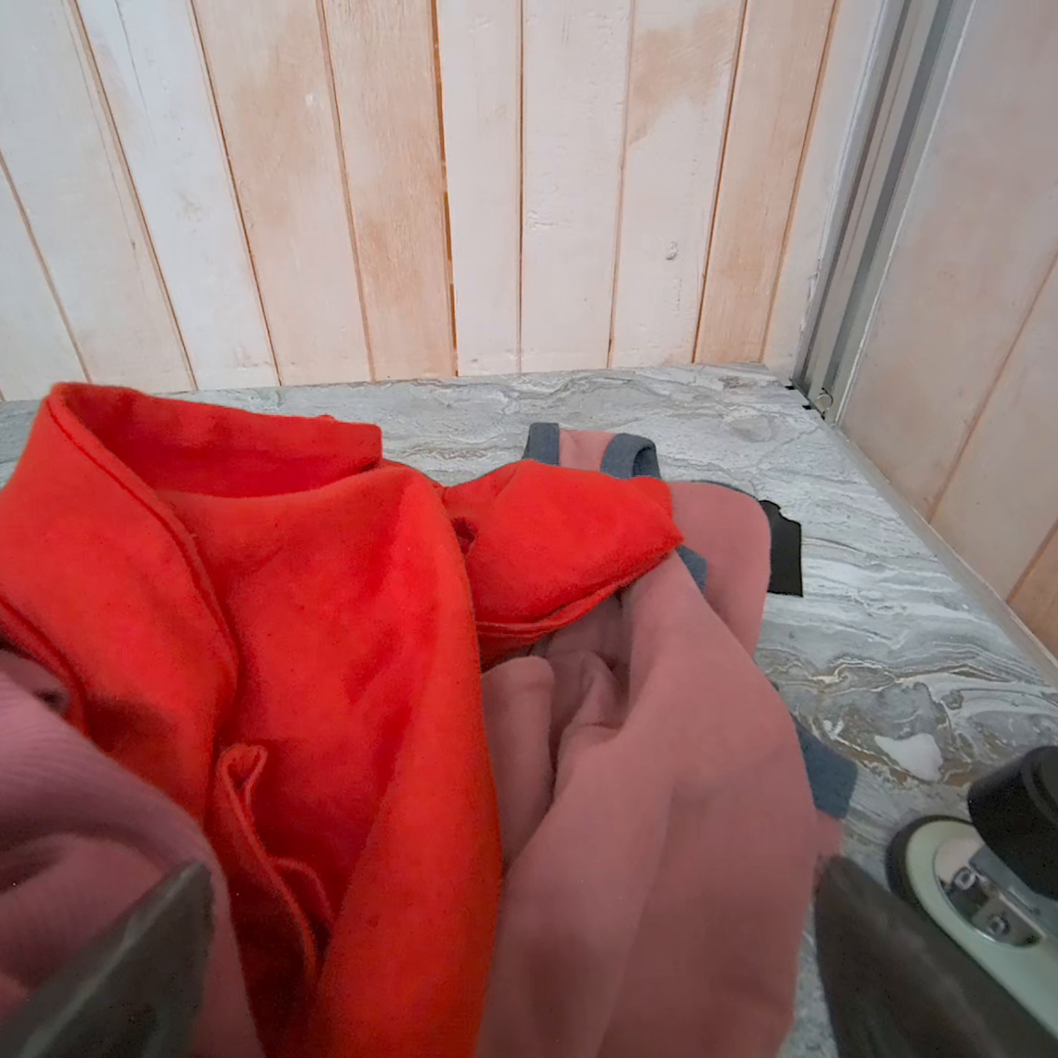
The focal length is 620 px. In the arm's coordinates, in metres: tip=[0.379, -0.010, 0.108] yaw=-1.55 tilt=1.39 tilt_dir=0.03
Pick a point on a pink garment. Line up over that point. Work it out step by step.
Pink garment: at (648, 769)
Where the gripper would land: (512, 1004)
Error right in the image ≈ 0.032 m
Error up in the image ≈ 0.039 m
Image right, in the arm's axes = (cos(yaw), sin(yaw)) = (cos(-1.55), sin(-1.55)) = (0.021, -1.000)
Image up, in the arm's axes = (-sin(yaw), cos(yaw)) = (1.000, 0.021)
Move = error right · image right + error up · image up = 0.032 · (0.021, -1.000) + 0.039 · (1.000, 0.021) = (0.040, -0.031) m
New position = tip + move = (0.379, -0.010) + (0.040, -0.031) = (0.419, -0.041) m
Length of the move = √(0.040² + (-0.031)²) = 0.051 m
Already lined up (within 0.02 m)? 0.051 ≥ 0.02, so no
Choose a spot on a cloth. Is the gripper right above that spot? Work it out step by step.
Cloth: at (268, 600)
Where the gripper would land: (512, 1004)
Error right in the image ≈ -0.061 m
Error up in the image ≈ 0.072 m
Image right, in the arm's axes = (cos(yaw), sin(yaw)) = (cos(-1.55), sin(-1.55)) = (0.021, -1.000)
Image up, in the arm's axes = (-sin(yaw), cos(yaw)) = (1.000, 0.021)
Move = error right · image right + error up · image up = -0.061 · (0.021, -1.000) + 0.072 · (1.000, 0.021) = (0.071, 0.063) m
New position = tip + move = (0.379, -0.010) + (0.071, 0.063) = (0.450, 0.053) m
Length of the move = √(0.071² + 0.063²) = 0.095 m
Lined up (within 0.02 m)? 0.095 ≥ 0.02, so no
